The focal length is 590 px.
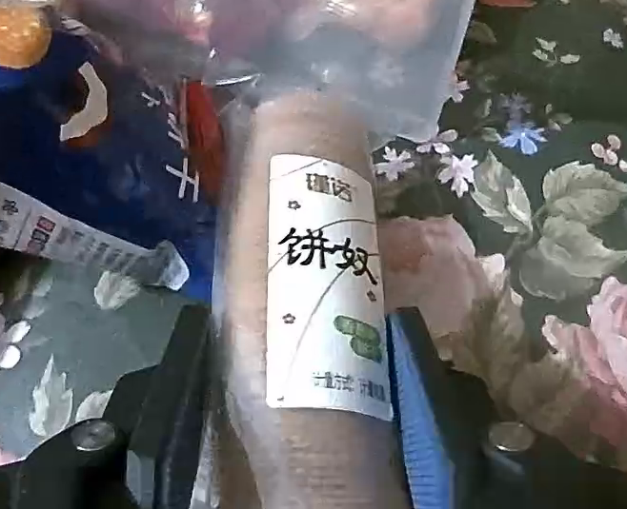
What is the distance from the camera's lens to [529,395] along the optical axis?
0.446ft

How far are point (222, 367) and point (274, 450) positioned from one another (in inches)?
0.76

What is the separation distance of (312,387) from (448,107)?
0.131m

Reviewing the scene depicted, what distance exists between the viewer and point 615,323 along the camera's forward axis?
14.7 centimetres

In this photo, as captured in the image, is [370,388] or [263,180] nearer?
[370,388]

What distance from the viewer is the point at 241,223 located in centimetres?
11.3

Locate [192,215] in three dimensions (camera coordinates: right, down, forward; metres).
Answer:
(-0.028, -0.009, 0.135)

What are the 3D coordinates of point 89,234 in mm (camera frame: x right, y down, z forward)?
(-47, -4, 118)

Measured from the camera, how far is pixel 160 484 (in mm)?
72

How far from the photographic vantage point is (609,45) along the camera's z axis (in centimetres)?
20.8

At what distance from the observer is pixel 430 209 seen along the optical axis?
6.61 inches

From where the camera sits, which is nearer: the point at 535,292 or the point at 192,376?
the point at 192,376

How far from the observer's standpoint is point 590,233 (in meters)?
0.164

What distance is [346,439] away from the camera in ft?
0.275

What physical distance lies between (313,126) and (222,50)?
72 millimetres

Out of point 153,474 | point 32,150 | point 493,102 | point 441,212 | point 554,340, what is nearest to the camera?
point 153,474

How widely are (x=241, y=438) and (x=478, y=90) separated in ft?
0.498

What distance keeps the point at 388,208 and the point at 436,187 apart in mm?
17

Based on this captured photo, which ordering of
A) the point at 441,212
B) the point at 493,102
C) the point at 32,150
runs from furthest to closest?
the point at 493,102, the point at 441,212, the point at 32,150

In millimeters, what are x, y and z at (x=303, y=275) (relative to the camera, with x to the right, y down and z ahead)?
(-2, 4, 101)

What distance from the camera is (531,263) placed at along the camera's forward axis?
0.158 metres

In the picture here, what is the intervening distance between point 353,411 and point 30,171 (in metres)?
0.075

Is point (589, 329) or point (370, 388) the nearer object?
point (370, 388)
